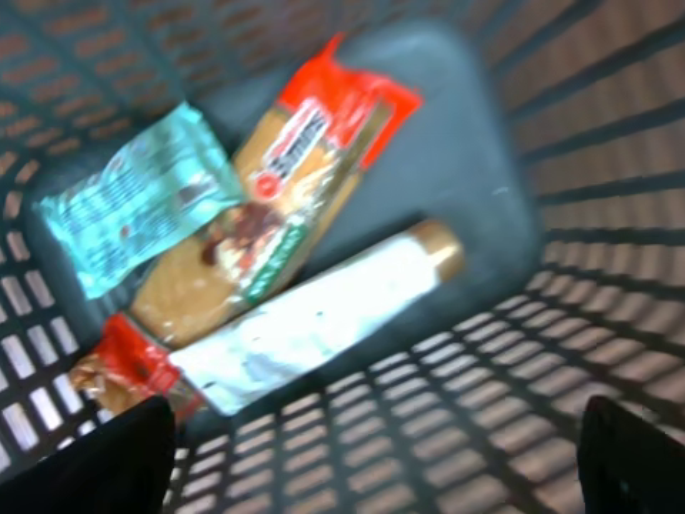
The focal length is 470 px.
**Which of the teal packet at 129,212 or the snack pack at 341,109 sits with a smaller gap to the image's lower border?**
the teal packet

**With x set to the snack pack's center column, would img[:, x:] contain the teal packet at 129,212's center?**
no

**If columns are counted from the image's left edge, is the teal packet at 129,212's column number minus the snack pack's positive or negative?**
negative

